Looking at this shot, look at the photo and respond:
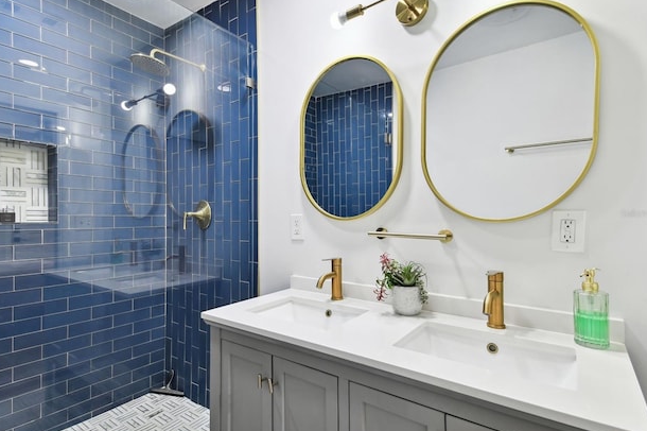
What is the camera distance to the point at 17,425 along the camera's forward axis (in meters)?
1.48

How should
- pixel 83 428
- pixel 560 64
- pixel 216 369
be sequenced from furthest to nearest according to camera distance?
pixel 83 428
pixel 216 369
pixel 560 64

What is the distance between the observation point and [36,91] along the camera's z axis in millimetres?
1436

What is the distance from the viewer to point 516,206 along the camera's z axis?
1.15 meters

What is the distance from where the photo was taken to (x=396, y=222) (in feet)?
4.67

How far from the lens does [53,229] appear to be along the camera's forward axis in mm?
1518

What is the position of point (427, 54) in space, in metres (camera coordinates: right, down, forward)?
(0.42, -0.64, 1.34)

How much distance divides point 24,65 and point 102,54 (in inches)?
12.6

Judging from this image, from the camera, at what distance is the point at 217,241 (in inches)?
74.9

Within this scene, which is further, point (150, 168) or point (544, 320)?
point (150, 168)

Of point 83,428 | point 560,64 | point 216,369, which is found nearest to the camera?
point 560,64

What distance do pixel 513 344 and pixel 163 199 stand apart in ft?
5.73

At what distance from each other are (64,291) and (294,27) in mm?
1752

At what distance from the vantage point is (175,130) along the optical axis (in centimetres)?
185

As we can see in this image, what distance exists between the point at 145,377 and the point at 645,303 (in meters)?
2.29

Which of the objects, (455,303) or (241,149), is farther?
(241,149)

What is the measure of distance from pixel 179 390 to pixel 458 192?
1973mm

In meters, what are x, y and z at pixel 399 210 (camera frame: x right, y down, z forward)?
(0.32, -0.02, 1.42)

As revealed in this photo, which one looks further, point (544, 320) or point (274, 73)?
point (274, 73)

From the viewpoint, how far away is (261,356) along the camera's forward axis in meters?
1.16

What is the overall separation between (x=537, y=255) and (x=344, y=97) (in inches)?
41.0

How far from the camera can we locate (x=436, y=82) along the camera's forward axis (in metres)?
1.32

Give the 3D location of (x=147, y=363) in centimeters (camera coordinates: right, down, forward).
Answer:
(-103, 87, 195)
